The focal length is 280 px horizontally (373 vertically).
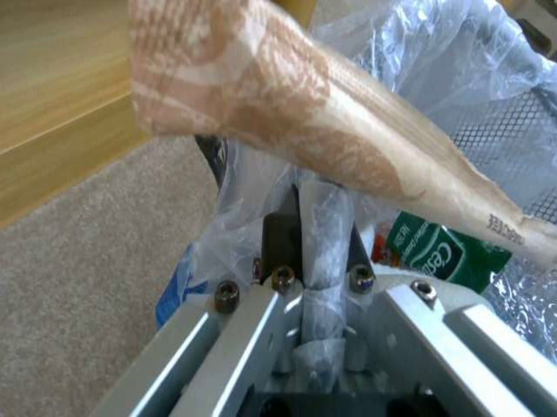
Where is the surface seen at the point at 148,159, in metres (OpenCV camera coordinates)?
(-0.214, -0.063, 0.467)

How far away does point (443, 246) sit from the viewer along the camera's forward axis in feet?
0.62

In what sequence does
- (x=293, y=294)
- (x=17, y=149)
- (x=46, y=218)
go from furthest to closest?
(x=46, y=218)
(x=17, y=149)
(x=293, y=294)

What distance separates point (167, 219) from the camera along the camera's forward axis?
0.43 m

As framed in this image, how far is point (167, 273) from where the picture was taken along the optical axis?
1.314ft

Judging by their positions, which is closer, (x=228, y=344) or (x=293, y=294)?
(x=228, y=344)

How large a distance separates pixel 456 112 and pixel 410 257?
3.08 inches

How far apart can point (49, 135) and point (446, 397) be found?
426 millimetres

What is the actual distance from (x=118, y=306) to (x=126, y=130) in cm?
19.9

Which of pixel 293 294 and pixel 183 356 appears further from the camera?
pixel 293 294

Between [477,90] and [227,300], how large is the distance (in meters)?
0.17

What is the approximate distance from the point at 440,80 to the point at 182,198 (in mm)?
388

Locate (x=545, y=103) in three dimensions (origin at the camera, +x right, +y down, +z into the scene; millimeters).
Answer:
(154, -46, 160)

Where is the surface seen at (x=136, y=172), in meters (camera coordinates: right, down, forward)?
(-0.225, -0.046, 0.451)

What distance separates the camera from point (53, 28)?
0.40m

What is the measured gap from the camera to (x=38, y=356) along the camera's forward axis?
1.029 ft

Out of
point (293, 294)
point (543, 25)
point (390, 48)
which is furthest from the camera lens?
point (543, 25)

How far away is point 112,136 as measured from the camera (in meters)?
0.41

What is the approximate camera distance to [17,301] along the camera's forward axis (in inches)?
12.96

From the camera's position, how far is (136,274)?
15.18 inches

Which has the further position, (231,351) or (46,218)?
(46,218)

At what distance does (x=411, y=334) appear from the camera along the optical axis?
0.07 metres

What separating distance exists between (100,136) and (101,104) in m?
0.04
